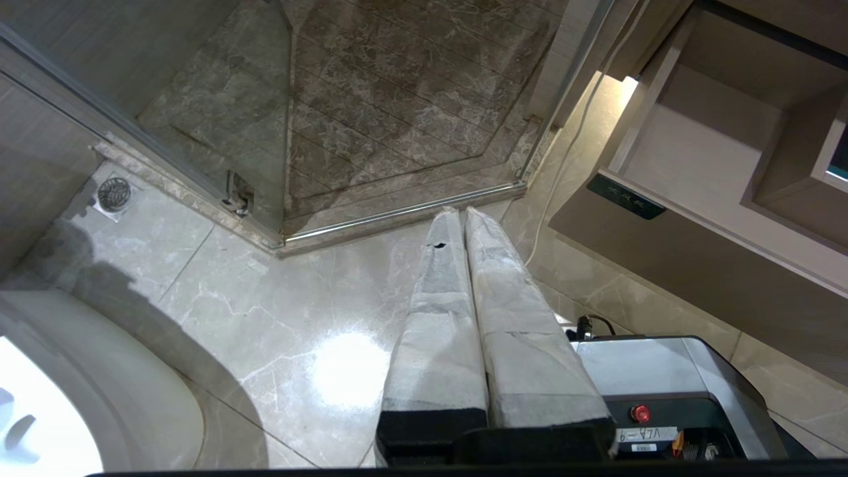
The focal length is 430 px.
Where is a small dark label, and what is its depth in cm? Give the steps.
Position in the image: (601, 186)
Edges: (591, 180), (658, 215)
Span in pixels = √((658 - 591)² + (215 - 180)²) = 76 px
Physical span ≈ 9.8 cm
Depth = focal length × physical span / span in pixels = 430 × 9.8 / 76 = 55.4 cm
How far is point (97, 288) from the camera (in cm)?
97.1
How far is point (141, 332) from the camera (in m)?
0.946
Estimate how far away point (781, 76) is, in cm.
73.3
